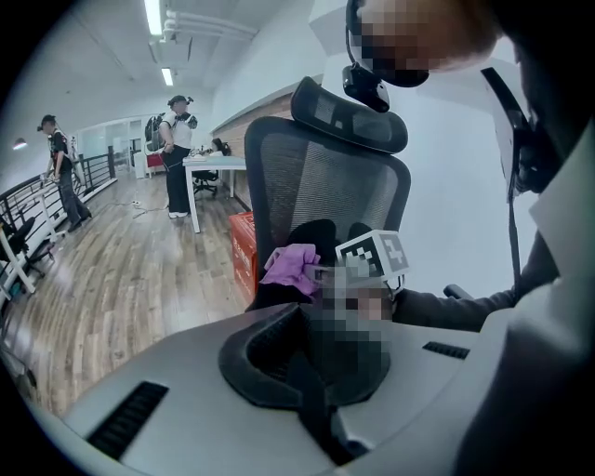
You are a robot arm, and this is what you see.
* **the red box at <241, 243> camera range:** 67.0 centimeters
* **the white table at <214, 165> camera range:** 119.1 centimeters
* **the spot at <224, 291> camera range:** 89.0 centimeters
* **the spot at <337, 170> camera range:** 35.0 centimeters
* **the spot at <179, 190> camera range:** 139.5 centimeters
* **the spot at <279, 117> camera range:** 28.5 centimeters
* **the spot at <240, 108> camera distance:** 148.6 centimeters
